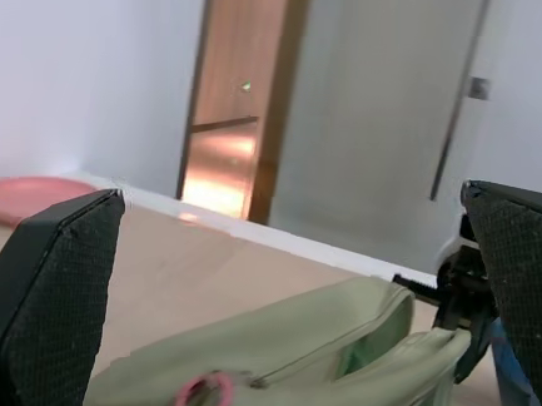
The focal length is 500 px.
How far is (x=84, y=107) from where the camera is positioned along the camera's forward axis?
0.907m

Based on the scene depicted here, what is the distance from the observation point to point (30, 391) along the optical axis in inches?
2.44

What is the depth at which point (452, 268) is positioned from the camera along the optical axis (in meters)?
0.390

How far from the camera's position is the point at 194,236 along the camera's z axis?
797mm

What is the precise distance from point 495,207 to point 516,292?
1.7cm

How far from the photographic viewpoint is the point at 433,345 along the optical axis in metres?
0.304

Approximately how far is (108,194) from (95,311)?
25mm

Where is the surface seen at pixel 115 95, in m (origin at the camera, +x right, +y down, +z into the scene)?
(-0.311, -0.215, 0.966)

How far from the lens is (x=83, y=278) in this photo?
0.079m

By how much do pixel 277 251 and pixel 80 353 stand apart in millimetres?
735

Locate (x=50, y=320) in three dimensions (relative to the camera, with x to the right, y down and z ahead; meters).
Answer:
(-0.030, 0.016, 0.067)

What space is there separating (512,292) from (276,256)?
70.7cm

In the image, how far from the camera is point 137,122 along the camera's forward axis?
1046 mm

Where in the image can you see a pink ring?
(202, 400)

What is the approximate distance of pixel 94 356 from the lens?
0.082 m
